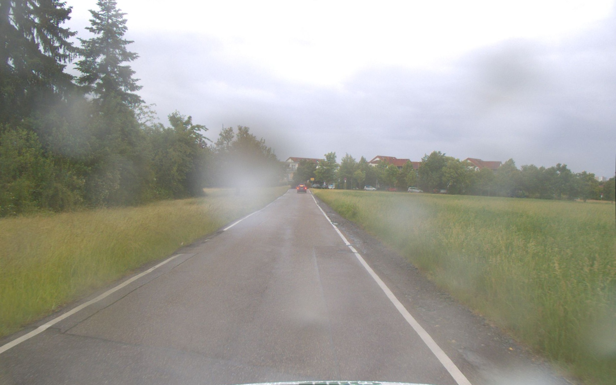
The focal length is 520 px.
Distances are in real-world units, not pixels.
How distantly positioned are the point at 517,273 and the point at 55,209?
978 inches

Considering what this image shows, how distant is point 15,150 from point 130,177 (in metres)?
11.7

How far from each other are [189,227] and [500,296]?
1029cm

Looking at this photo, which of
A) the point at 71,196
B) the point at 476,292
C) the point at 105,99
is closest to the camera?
the point at 476,292

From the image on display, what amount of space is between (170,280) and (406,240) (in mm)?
6694

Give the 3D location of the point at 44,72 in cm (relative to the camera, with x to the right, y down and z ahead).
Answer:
(-1673, -693, 3232)

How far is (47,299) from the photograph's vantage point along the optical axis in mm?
7185

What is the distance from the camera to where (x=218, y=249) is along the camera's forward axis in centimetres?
1300

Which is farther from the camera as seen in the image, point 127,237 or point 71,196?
point 71,196

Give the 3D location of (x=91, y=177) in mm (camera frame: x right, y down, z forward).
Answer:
(-12565, -645, 29447)

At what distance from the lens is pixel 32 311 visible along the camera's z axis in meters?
6.59

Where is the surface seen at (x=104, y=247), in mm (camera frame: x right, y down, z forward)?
(-4161, 1107, 10310)

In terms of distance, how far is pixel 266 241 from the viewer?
14.7 meters

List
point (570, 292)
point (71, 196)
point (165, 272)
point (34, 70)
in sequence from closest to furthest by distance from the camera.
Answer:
point (570, 292), point (165, 272), point (71, 196), point (34, 70)

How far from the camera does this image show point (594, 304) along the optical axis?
5.28m

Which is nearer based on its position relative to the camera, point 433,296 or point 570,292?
point 570,292

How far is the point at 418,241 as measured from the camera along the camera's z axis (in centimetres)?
1181

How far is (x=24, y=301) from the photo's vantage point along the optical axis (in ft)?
22.1

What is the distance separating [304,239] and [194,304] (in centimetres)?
878

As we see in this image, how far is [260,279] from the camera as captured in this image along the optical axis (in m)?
8.92

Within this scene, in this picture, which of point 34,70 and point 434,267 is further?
point 34,70

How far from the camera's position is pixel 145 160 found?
37503mm

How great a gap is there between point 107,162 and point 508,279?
86.9ft
